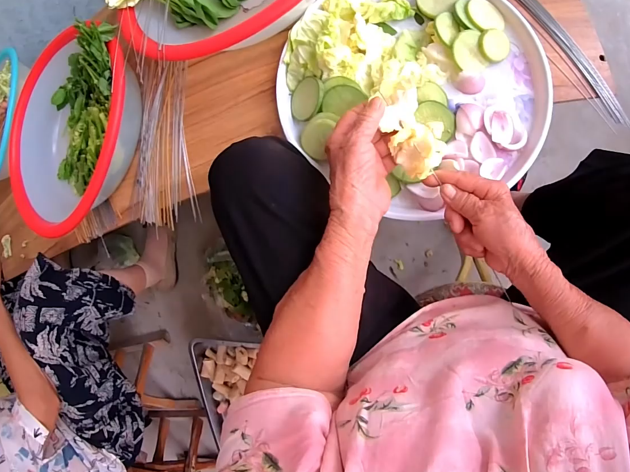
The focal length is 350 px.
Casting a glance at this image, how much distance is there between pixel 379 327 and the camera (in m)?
0.364

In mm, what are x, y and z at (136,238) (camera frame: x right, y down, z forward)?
(-521, 5, 921)

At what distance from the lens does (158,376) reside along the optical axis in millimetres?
987

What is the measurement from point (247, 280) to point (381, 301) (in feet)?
0.486

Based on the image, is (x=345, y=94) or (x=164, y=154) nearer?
(x=345, y=94)

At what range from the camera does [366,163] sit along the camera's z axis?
1.042 ft

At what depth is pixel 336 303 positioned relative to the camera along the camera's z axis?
0.313 m

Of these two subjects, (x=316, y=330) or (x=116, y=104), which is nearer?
(x=316, y=330)

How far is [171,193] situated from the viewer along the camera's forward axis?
52.8 centimetres

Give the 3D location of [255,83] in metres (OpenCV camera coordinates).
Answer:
(-0.092, -0.221, 0.470)

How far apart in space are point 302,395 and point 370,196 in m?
0.188

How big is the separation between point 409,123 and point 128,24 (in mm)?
424

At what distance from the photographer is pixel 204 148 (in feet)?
1.666

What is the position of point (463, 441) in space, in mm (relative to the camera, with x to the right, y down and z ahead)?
(99, 145, 196)

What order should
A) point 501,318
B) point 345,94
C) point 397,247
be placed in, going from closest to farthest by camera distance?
point 501,318 → point 345,94 → point 397,247

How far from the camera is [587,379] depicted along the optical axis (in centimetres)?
18.9

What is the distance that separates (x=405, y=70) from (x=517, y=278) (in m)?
0.275

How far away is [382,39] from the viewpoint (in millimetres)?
399

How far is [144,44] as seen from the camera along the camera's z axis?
1.256ft

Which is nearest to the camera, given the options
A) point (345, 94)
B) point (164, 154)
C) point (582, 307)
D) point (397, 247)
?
point (582, 307)

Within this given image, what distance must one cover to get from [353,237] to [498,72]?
30.0cm

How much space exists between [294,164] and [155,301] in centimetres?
81.0

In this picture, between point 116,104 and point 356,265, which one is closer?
point 356,265
